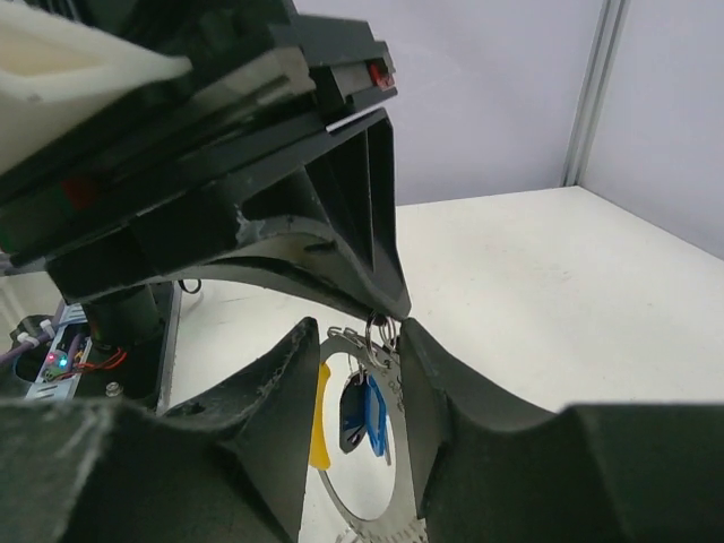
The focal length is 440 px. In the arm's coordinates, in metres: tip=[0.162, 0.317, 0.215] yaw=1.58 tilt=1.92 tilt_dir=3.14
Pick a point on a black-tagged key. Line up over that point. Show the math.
Black-tagged key: pixel (353, 429)
Where the gripper would land: (359, 326)
Offset right in the picture ~ -0.006 m
Offset up in the picture ~ 0.028 m (measured in the arm's xy plane; from this camera angle, the point appears below the landing spot)
Picture right, in the arm's axes = (cos(yaw), sin(yaw)) = (cos(1.58), sin(1.58)) = (-0.009, 1.000)
Picture up, in the arm's axes = (-sin(yaw), cos(yaw)) = (-1.000, -0.009)
Move = offset right * picture right + offset up * picture up = -0.006 * (-0.009, 1.000) + 0.028 * (-1.000, -0.009) = (-0.028, -0.006) m
Goal = tip + move = (0.162, 0.317) + (-0.028, -0.006) = (0.134, 0.311) m
Length of the move = sqrt((-0.028)**2 + (-0.006)**2) = 0.029 m
Lined up to begin with (within 0.02 m)? 0.029 >= 0.02, so no
